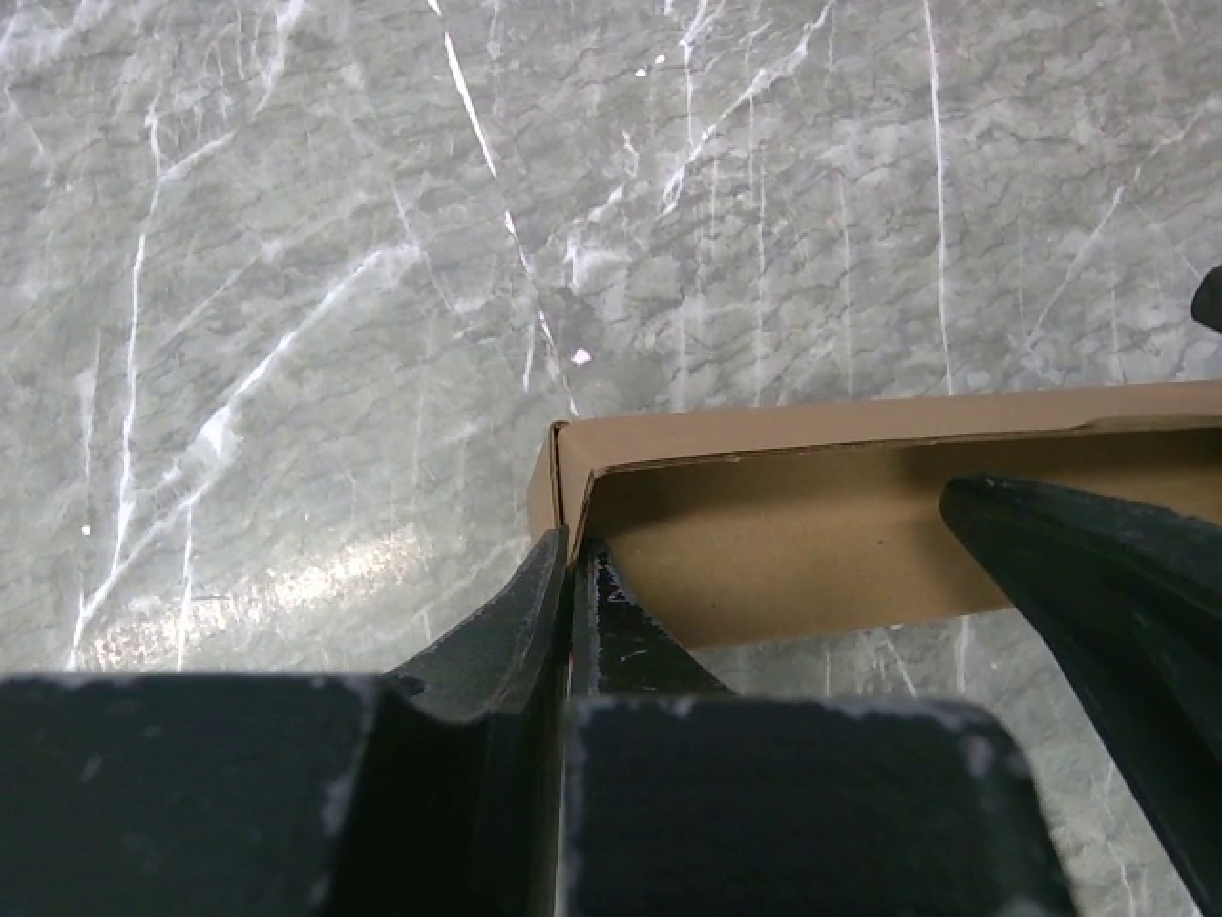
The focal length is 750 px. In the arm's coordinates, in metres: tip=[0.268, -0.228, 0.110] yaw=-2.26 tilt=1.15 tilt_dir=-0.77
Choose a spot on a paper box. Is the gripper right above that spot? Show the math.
Paper box: at (841, 545)
Spot straight below the gripper: (538, 595)
Error right in the picture ≈ 0.060 m
Error up in the picture ≈ 0.006 m
Picture right, in the arm's axes = (cos(yaw), sin(yaw)) = (cos(-2.26), sin(-2.26)) = (-0.636, -0.772)
Picture up, in the arm's axes = (-sin(yaw), cos(yaw)) = (0.772, -0.636)
Move = error right × picture right + error up × picture up = 0.060 × (-0.636, -0.772) + 0.006 × (0.772, -0.636) = (-0.034, -0.050) m
Goal = tip + move = (0.268, -0.228) + (-0.034, -0.050) = (0.234, -0.278) m
Distance to move = √((-0.034)² + (-0.050)²) = 0.060 m
Lined up (within 0.02 m)? 0.060 ≥ 0.02, so no
